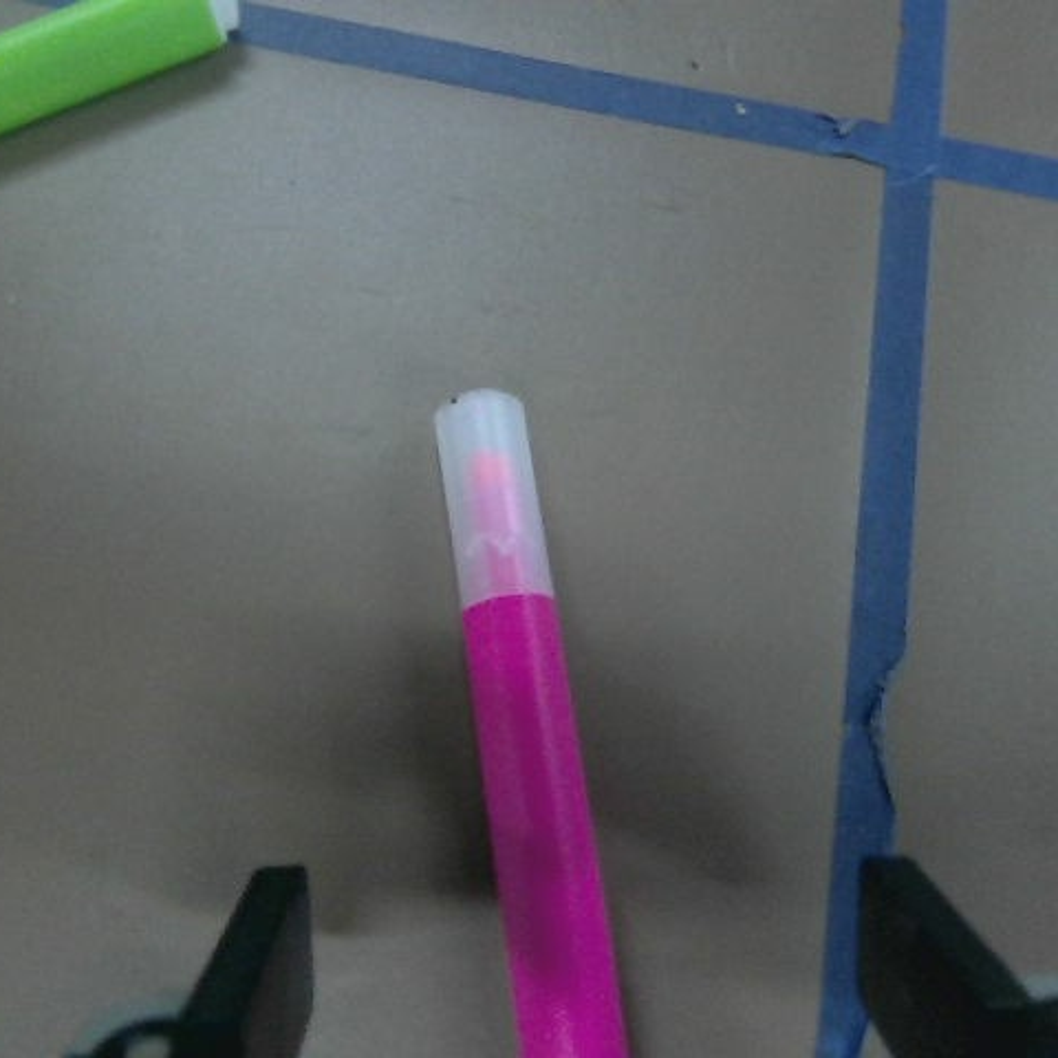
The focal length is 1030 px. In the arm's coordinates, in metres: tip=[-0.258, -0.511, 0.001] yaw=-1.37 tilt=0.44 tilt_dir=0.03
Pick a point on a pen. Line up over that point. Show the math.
Pen: pixel (525, 717)
Spot straight below the gripper: (578, 898)
Offset right in the picture ≈ -0.009 m
Offset up in the picture ≈ 0.026 m
Picture right, in the arm's axes = (cos(yaw), sin(yaw)) = (cos(-1.37), sin(-1.37)) = (0.199, -0.980)
Picture up, in the arm's axes = (-sin(yaw), cos(yaw)) = (0.980, 0.199)
Move = offset right × picture right + offset up × picture up = -0.009 × (0.199, -0.980) + 0.026 × (0.980, 0.199) = (0.024, 0.014) m
Target = tip + move = (-0.258, -0.511) + (0.024, 0.014) = (-0.234, -0.497) m
Distance to move = √(0.024² + 0.014²) = 0.028 m
Lined up before moving (within 0.02 m)? 0.028 ≥ 0.02, so no
